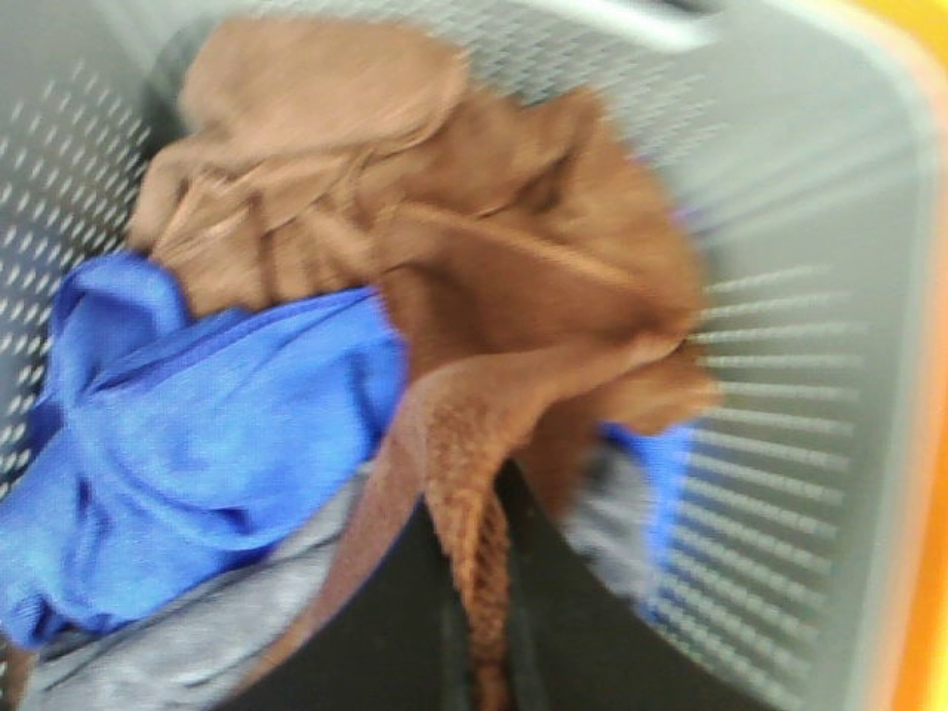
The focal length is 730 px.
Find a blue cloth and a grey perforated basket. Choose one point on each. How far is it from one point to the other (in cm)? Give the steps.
Blue cloth: at (194, 430), depth ≈ 25.4 cm
Grey perforated basket: at (800, 372), depth ≈ 23.9 cm
Offset in the image plane ≈ 20.4 cm
Depth offset = 25.4 - 23.9 = 1.5 cm
Distance = √(offset in the image plane² + depth offset²) = √(20.4² + 1.5²) = 20.5 cm
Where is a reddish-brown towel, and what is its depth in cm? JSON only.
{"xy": [446, 283], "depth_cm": 27.2}
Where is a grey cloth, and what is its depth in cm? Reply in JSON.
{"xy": [194, 645], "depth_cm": 24.4}
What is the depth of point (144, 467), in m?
0.25
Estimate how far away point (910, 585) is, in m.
0.18
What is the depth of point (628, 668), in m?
0.07
